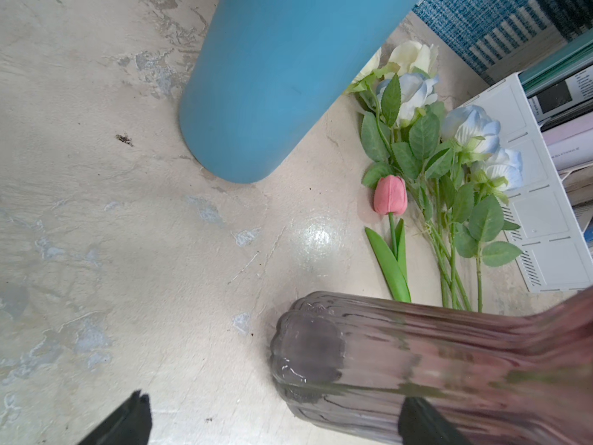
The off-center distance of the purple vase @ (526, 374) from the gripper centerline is 91 millimeters right.
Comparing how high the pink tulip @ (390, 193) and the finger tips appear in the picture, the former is higher.
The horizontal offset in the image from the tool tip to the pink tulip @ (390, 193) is 125 millimeters right.
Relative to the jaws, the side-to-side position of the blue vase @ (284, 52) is 3 millimeters right.
